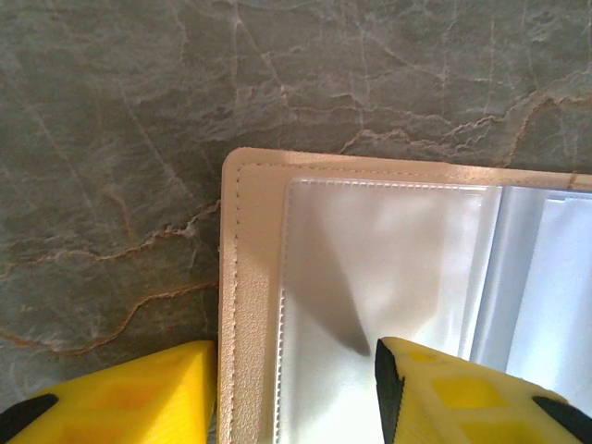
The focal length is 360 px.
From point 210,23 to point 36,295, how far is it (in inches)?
2.79

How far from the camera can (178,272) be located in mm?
87

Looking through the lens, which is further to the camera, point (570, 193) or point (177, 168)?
point (570, 193)

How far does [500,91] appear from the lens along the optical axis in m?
0.099

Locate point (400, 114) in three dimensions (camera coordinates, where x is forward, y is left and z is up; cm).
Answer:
(9.3, -2.8, 2.8)

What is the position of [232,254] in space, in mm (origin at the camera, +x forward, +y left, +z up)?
(85, 14, -7)

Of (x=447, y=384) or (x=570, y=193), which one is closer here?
(x=447, y=384)

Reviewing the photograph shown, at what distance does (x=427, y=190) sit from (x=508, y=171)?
0.089 feet

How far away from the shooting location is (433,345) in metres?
0.104

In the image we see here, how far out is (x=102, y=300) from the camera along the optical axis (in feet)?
0.275

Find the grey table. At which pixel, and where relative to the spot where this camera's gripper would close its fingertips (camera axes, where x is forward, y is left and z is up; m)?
(111, 139), offset (-0.016, 0.040, 0.053)

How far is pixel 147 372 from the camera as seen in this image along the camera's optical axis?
0.074 metres

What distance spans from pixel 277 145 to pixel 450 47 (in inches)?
2.05

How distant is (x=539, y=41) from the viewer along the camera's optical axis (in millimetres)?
98

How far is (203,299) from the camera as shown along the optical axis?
0.295 feet

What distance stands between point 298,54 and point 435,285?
70 mm

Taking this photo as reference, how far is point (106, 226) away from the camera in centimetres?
8.1
